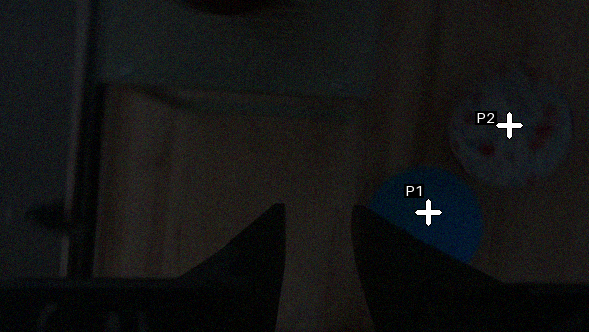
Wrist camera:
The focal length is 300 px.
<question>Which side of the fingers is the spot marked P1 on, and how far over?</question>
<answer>13.9 cm right</answer>
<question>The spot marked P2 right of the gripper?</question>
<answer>yep</answer>
